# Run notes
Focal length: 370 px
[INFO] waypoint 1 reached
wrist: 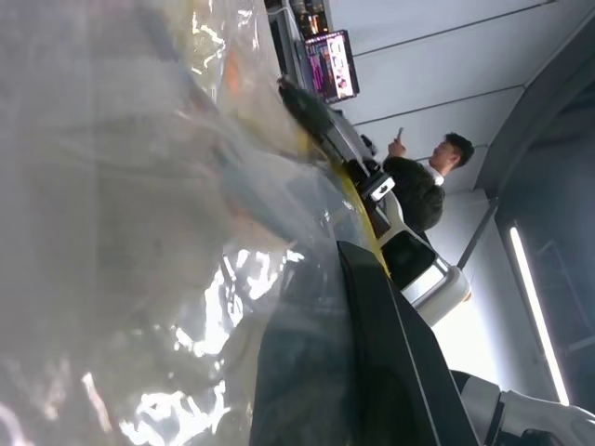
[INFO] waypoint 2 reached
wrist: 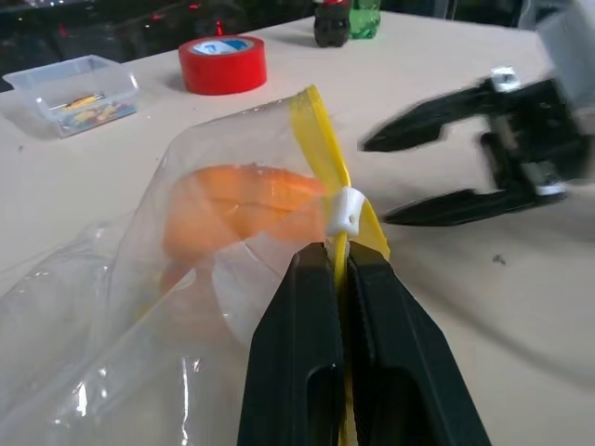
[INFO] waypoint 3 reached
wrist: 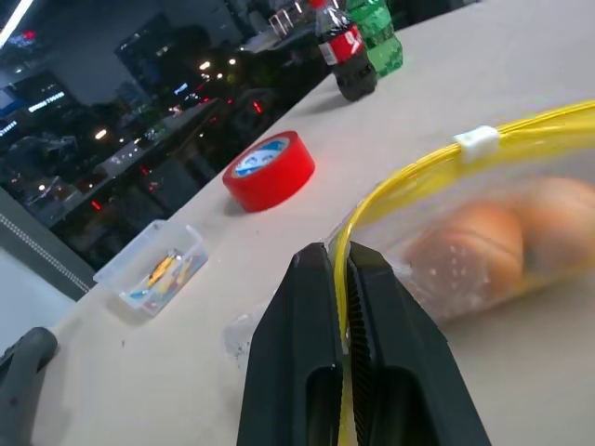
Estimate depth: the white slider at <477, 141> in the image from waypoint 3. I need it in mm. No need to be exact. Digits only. 118
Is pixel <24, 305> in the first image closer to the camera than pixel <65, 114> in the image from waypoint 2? yes
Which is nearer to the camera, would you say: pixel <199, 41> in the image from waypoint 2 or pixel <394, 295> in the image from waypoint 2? pixel <394, 295> in the image from waypoint 2
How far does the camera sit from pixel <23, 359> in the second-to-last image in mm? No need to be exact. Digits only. 167
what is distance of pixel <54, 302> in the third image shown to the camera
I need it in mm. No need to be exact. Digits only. 664
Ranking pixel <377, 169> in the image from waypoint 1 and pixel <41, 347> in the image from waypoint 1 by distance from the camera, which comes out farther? pixel <377, 169> in the image from waypoint 1
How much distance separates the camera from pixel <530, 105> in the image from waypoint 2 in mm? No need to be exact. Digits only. 179
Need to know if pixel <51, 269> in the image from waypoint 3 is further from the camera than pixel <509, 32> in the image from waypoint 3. yes
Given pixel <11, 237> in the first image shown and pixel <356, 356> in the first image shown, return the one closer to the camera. pixel <356, 356> in the first image shown
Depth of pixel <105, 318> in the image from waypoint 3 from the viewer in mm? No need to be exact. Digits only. 420
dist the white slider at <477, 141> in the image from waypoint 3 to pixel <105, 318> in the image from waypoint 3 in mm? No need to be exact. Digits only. 433
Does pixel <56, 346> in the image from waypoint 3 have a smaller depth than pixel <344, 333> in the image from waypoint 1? no
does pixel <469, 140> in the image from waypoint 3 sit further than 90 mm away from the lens yes
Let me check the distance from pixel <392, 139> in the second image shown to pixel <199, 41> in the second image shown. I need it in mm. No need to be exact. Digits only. 382
